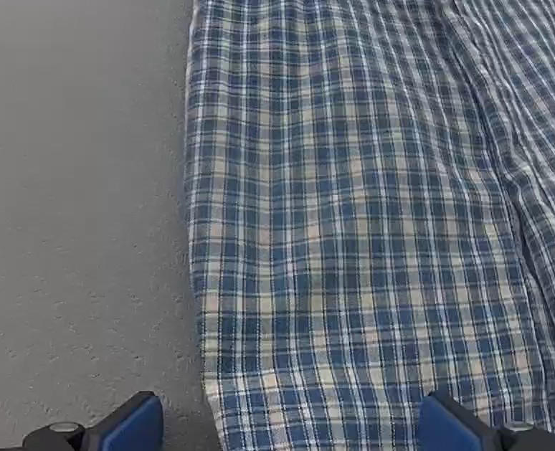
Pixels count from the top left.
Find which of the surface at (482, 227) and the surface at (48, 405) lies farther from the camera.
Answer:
Measured from the camera, the farther of the surface at (482, 227) and the surface at (48, 405) is the surface at (482, 227).
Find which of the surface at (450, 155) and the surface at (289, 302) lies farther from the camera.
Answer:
Measured from the camera, the farther of the surface at (450, 155) and the surface at (289, 302) is the surface at (450, 155).
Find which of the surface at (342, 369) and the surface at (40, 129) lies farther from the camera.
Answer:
Measured from the camera, the farther of the surface at (342, 369) and the surface at (40, 129) is the surface at (40, 129).
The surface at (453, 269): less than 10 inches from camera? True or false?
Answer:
True.
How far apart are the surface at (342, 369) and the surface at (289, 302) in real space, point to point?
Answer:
The distance from the surface at (342, 369) to the surface at (289, 302) is 1.0 inches.
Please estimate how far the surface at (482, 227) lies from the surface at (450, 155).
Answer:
The surface at (482, 227) and the surface at (450, 155) are 1.2 inches apart.
